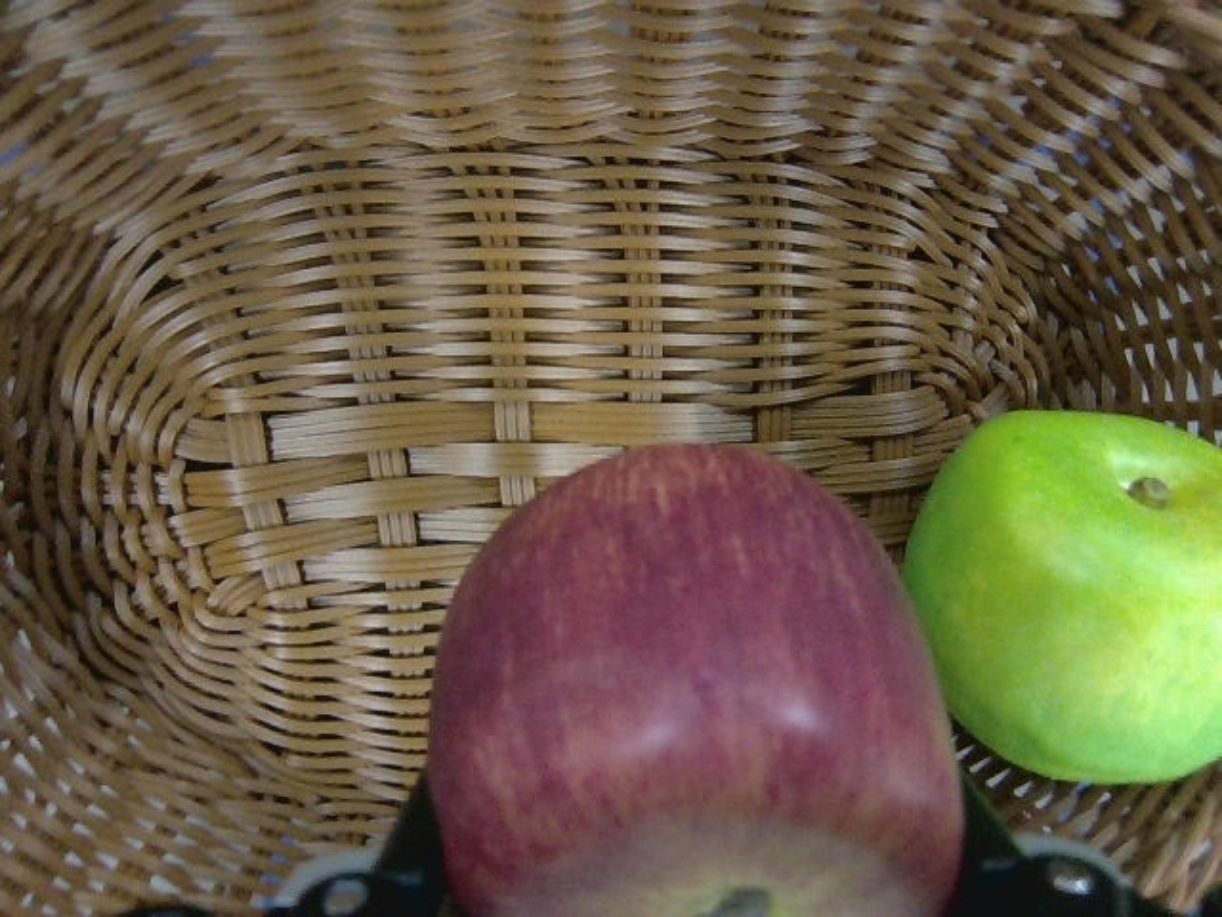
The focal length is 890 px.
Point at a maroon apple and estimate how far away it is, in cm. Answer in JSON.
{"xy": [690, 715], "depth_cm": 9.3}
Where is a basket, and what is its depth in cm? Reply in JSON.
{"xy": [358, 268], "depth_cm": 21.3}
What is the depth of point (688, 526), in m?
0.11
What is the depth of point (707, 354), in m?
0.23
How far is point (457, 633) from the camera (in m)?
0.11
